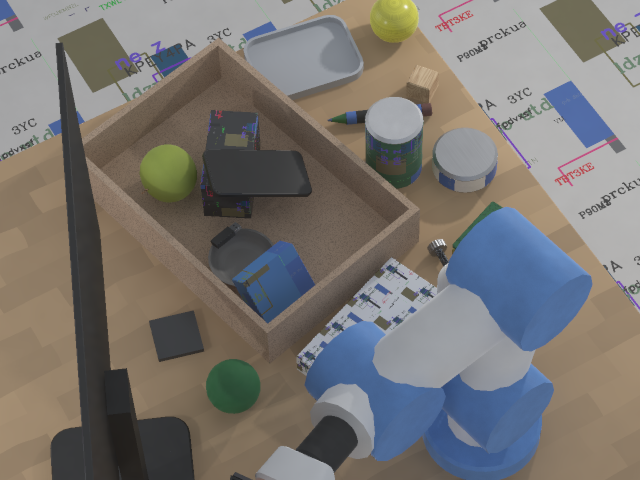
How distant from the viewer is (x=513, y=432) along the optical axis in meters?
2.53

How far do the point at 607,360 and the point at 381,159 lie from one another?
386 mm

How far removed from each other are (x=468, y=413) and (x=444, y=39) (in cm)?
136.0

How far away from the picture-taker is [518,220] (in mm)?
2379

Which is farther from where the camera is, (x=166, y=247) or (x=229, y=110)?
(x=229, y=110)

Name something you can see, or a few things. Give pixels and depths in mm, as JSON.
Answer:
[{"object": "tray", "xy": [306, 56], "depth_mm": 2944}, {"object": "phone", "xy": [256, 173], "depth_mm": 2748}]

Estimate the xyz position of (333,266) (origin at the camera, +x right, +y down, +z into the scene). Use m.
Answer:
(0.017, 0.034, 2.760)

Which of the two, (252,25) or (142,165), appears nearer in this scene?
(142,165)

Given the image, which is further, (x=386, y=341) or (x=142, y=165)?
(x=142, y=165)

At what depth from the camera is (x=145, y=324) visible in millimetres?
2723

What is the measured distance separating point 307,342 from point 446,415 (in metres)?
0.21

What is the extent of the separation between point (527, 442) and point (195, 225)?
530 mm

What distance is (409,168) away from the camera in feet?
9.16

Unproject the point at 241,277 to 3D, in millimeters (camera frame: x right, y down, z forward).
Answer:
(-97, 46, 2677)

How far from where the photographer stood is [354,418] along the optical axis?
2.40 m

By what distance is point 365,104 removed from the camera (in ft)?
9.52

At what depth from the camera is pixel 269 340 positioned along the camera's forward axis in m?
2.64

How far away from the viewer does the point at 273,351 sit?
267.3 cm
